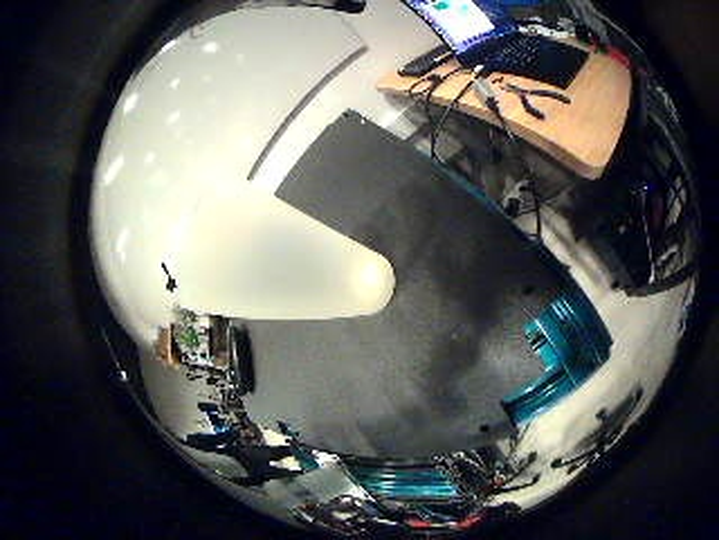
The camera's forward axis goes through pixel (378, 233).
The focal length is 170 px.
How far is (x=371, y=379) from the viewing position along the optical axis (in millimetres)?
150

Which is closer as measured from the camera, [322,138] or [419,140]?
[322,138]

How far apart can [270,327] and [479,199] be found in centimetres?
47.6

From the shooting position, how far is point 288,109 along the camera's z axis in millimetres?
493

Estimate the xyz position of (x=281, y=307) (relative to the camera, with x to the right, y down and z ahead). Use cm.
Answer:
(-6.5, 4.2, 8.3)

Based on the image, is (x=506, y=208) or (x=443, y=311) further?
(x=506, y=208)

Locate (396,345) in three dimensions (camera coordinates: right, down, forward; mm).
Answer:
(2, 111, 152)

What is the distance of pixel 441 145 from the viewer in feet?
3.065

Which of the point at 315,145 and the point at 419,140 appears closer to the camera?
the point at 315,145

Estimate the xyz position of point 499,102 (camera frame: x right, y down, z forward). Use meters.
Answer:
(0.168, -0.209, 0.198)

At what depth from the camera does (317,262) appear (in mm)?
95

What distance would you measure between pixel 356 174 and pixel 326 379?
1.101ft

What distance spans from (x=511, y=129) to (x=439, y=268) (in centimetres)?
22.8

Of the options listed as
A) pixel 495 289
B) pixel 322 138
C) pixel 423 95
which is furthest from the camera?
pixel 322 138

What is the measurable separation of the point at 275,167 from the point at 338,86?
435mm

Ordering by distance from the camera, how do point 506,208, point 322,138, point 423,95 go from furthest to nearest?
point 506,208 → point 322,138 → point 423,95

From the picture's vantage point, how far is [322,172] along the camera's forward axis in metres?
0.411

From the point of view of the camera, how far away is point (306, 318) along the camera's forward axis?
105 mm

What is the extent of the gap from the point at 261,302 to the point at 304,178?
50.3 cm

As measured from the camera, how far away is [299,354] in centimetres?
22.5

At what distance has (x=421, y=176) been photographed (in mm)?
212

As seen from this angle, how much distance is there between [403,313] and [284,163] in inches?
31.19

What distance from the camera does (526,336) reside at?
9.7 cm
